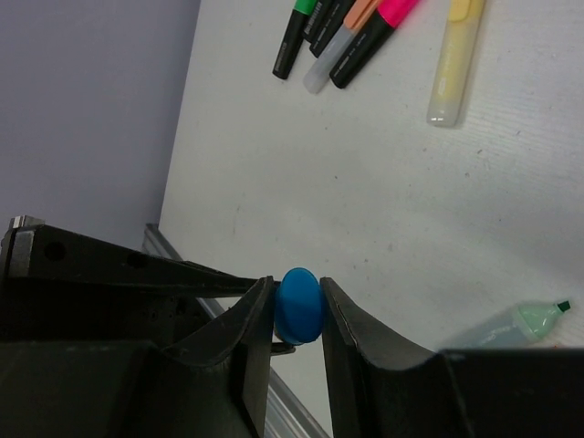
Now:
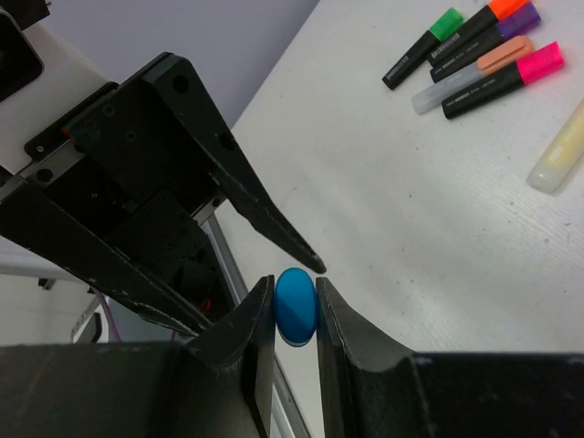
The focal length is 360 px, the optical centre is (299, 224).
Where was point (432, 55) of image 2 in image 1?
[306, 31]
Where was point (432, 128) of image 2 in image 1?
[331, 103]
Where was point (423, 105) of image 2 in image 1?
[314, 84]
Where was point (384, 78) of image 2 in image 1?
[274, 71]
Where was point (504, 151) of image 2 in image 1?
[400, 101]
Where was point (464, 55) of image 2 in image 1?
[332, 20]
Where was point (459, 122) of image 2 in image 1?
[352, 88]
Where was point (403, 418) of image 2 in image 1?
on the gripper
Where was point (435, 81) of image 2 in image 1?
[317, 56]
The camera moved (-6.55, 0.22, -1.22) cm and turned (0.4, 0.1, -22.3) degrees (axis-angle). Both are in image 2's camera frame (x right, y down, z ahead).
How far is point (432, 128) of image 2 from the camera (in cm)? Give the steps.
Match in image 1: (331, 103)
Lens distortion: small
Without the rotation = (331, 103) rotated by (-0.4, -0.1, 22.3) degrees = (373, 127)
Disparity in x = 373 − 432 = -59 px
Pixels from centre = 373 − 299 = 74 px
Depth = (focal length × move right − pixels from centre × move ahead) / disparity = (360 × (-6.55) − 74 × (-1.22)) / (-59) = (-2358 − (-90.28)) / (-59) = -2267.72 / (-59) = 38.4 cm
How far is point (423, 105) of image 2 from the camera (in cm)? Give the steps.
Match in image 1: (314, 84)
Lens distortion: small
Without the rotation = (314, 84) rotated by (-0.4, -0.1, 22.3) degrees = (365, 103)
Disparity in x = 365 − 423 = -58 px
Pixels from centre = 365 − 299 = 66 px
Depth = (focal length × move right − pixels from centre × move ahead) / disparity = (360 × (-6.55) − 66 × (-1.22)) / (-58) = (-2358 − (-80.52)) / (-58) = -2277.48 / (-58) = 39.3 cm
